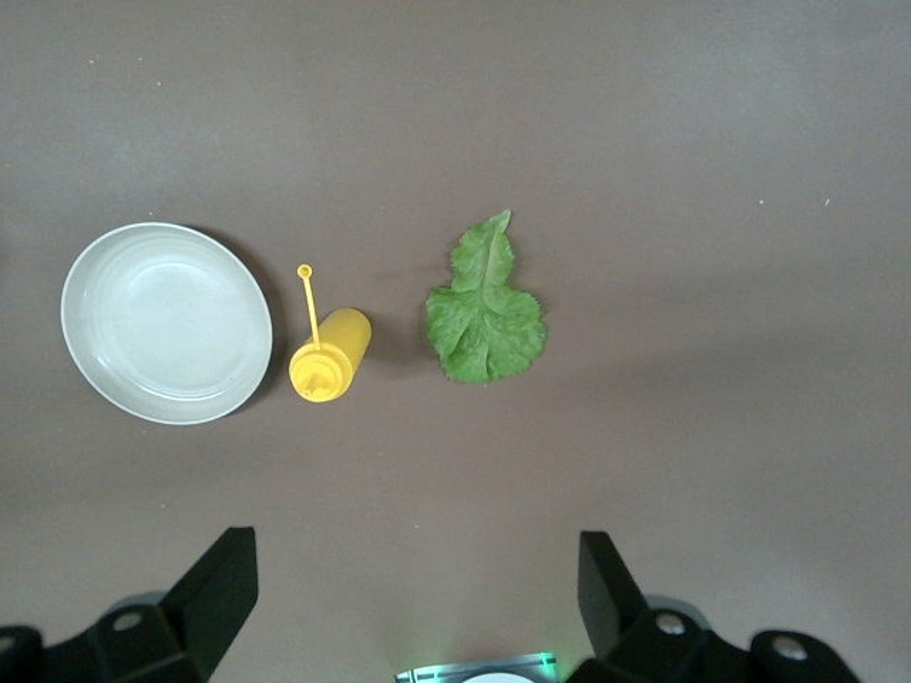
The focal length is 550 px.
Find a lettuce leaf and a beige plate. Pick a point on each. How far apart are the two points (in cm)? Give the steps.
Lettuce leaf: pixel (487, 306), depth ≈ 53.1 cm
Beige plate: pixel (167, 323), depth ≈ 54.3 cm
Difference across the image ≈ 31.7 cm
Depth difference = 54.3 - 53.1 = 1.2 cm
Total distance = √(difference across the image² + depth difference²) = √(31.7² + 1.2²) = 31.7 cm
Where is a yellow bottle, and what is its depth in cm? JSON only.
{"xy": [328, 356], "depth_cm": 40.7}
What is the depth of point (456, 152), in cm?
51.0
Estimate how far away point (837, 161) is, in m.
0.517
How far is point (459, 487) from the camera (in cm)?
60.0
